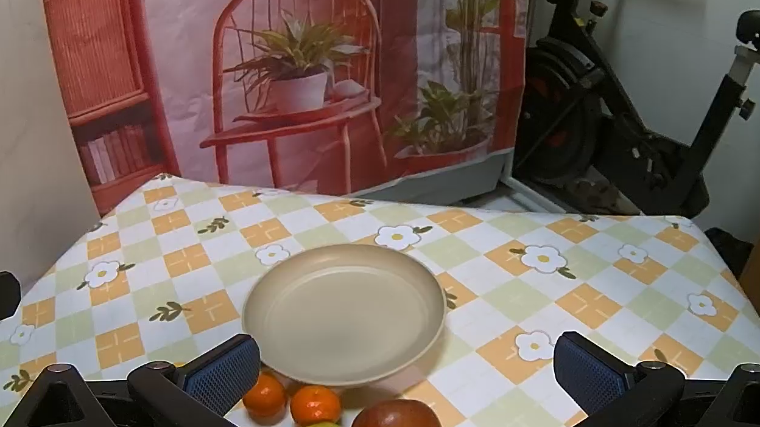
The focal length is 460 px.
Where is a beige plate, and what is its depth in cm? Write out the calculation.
Position in the image: (341, 314)
Opposite edges: (243, 315), (444, 315)
Span in the image = 444 - 243 = 201 px
True span ~ 19.3 cm
Distance = focal length * true span / span in the image = 460 * 19.3 / 201 = 44.2 cm
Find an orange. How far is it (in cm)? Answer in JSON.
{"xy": [313, 404], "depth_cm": 32.4}
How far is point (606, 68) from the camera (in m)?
1.187
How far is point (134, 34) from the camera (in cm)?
71.9
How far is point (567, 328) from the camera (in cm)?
42.7
